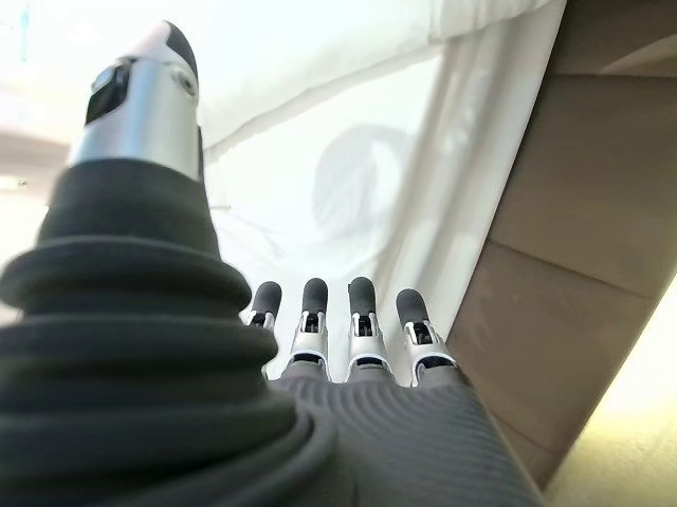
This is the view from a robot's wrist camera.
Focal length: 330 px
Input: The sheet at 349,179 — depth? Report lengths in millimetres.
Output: 415 millimetres
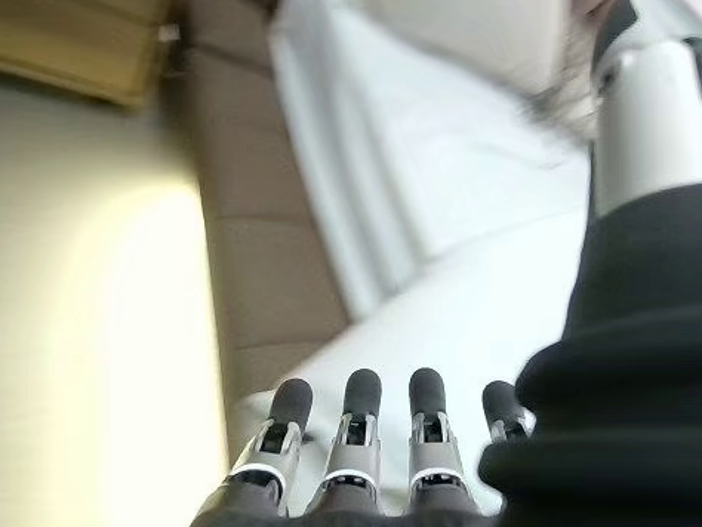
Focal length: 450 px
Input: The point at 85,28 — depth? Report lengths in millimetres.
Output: 797 millimetres
